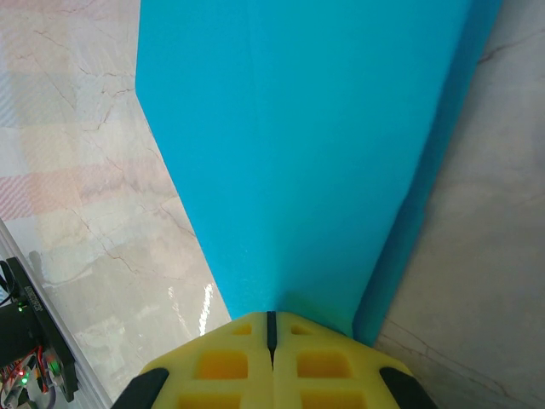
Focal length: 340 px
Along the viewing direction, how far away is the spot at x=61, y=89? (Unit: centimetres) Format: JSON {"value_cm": 16.9}
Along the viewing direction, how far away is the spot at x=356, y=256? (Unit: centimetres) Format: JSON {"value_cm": 7.1}
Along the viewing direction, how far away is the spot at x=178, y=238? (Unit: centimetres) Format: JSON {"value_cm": 12.3}
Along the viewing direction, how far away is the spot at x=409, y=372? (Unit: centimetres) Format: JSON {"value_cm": 6.1}
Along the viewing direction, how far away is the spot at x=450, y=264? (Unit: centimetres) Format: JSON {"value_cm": 5.8}
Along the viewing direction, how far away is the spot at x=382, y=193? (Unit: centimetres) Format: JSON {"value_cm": 6.3}
